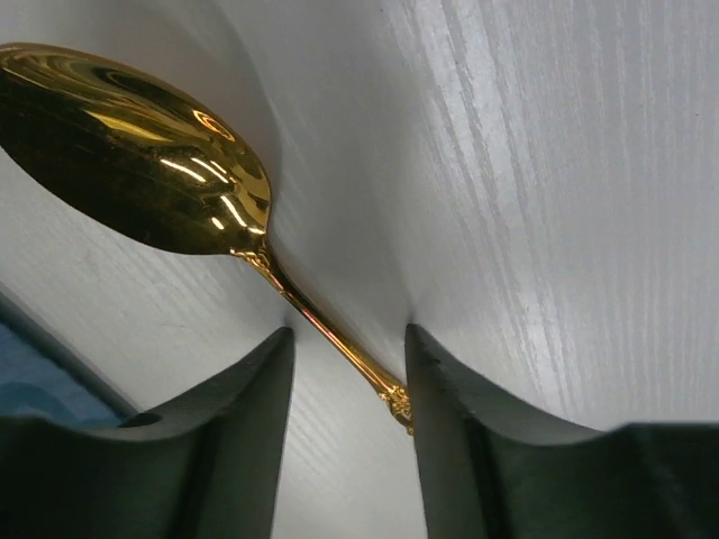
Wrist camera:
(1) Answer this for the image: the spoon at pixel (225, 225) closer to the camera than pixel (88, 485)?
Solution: Nope
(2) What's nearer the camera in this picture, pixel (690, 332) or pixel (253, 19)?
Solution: Pixel (253, 19)
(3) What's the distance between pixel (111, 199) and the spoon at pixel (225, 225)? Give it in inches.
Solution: Approx. 1.0 inches
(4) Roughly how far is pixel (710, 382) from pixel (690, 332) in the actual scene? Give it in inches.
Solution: Approx. 1.3 inches
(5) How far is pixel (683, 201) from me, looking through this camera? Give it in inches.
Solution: Approx. 4.8 inches
